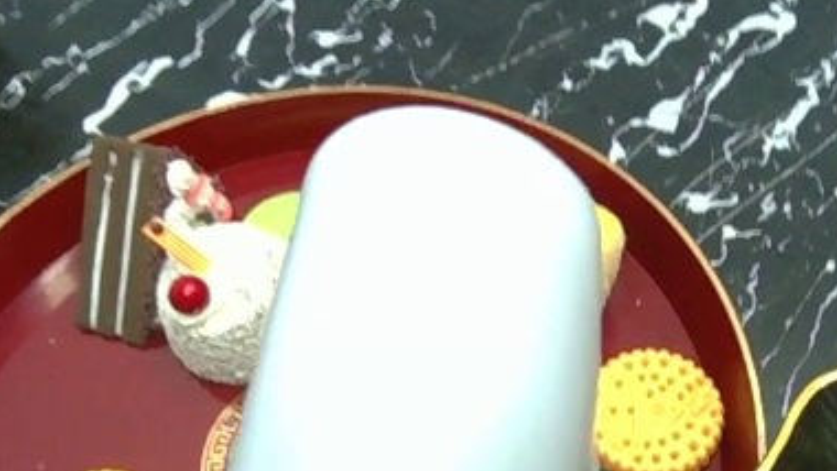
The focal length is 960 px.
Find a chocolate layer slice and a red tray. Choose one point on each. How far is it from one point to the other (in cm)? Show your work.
Chocolate layer slice: at (124, 190), depth ≈ 34.1 cm
Red tray: at (7, 403), depth ≈ 34.2 cm
Difference across the image ≈ 8.8 cm
Depth difference = 34.2 − 34.1 = 0.1 cm
Distance = √(difference across the image² + depth difference²) = √(8.8² + 0.1²) = 8.8 cm
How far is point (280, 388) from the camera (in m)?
0.095
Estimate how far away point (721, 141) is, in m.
0.389
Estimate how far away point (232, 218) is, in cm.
37.0
